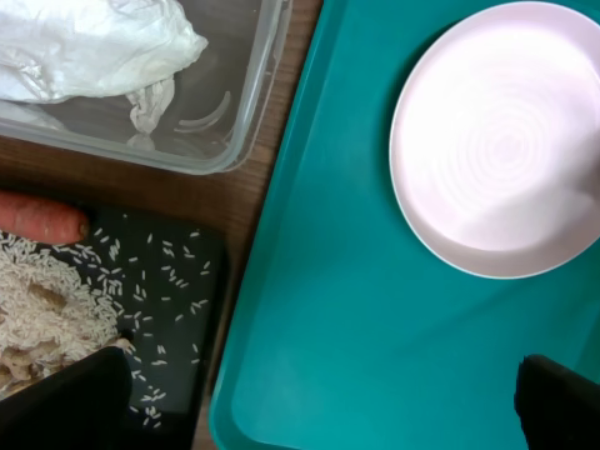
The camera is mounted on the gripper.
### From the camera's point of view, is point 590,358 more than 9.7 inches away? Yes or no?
yes

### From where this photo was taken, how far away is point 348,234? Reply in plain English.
Approximately 11.6 inches.

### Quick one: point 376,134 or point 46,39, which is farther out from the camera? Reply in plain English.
Farther: point 376,134

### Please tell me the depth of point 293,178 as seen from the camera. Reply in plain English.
Roughly 11.2 inches.

